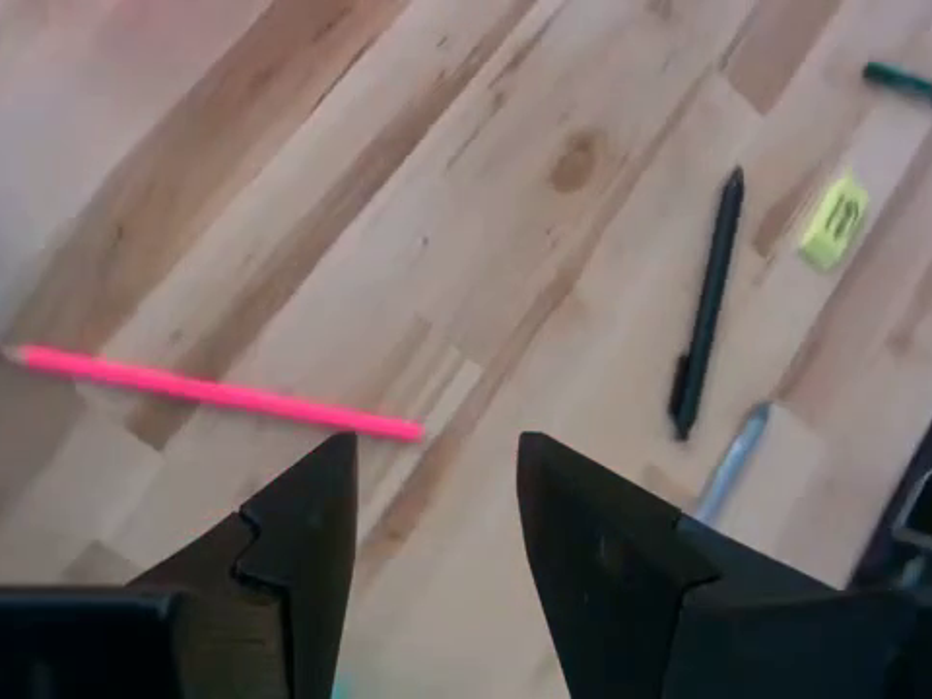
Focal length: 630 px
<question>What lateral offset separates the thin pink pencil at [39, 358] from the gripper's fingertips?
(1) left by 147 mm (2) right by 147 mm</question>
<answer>(1)</answer>
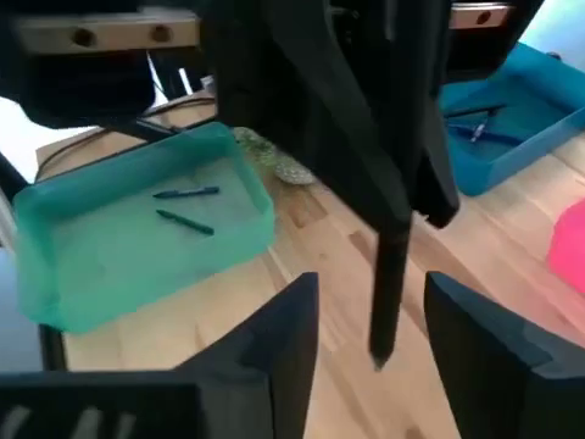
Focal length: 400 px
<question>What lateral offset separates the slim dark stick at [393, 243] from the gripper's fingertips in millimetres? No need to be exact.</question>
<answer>right by 4 mm</answer>
